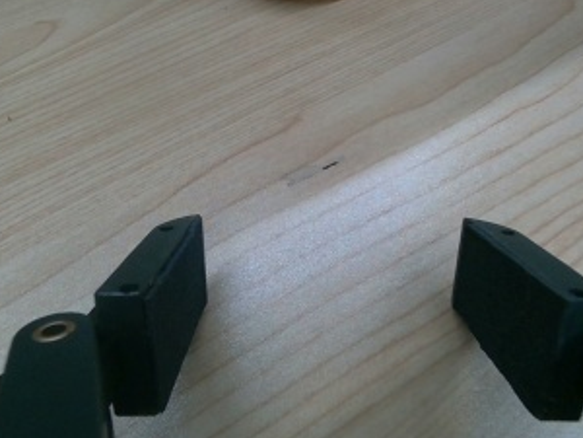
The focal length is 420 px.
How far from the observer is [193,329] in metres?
0.091

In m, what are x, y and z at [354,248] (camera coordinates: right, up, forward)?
(0.017, -0.008, 0.113)

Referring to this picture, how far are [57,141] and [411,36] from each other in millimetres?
129

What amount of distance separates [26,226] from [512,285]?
0.394 feet

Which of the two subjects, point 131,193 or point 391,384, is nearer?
point 391,384

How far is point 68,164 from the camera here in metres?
0.127

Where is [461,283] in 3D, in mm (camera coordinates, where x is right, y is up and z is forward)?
(38, -14, 93)

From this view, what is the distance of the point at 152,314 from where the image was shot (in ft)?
0.212

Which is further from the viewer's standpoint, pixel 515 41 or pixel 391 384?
pixel 515 41

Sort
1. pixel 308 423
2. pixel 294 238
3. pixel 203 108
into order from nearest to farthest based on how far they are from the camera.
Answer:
pixel 308 423 < pixel 294 238 < pixel 203 108

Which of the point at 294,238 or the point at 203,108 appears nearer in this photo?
the point at 294,238

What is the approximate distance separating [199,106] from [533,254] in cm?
10.7

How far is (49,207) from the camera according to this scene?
119 mm

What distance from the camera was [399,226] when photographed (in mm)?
117

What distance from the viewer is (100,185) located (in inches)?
4.84

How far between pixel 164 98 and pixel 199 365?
8.8 cm

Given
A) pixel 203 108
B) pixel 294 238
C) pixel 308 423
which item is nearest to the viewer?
pixel 308 423

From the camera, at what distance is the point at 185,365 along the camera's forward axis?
9.8 centimetres

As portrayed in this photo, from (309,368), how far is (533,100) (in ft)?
0.381

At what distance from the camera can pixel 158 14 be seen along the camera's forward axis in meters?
0.163

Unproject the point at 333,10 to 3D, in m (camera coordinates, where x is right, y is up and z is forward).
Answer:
(0.016, 0.081, 0.165)

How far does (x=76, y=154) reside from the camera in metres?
0.129
